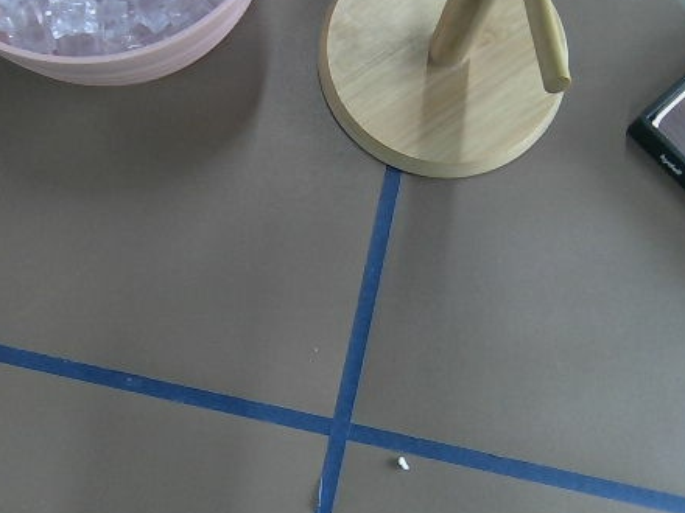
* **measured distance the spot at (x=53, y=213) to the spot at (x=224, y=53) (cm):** 14.4
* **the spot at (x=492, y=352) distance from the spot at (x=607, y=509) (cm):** 10.6
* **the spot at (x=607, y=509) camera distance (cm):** 40.6
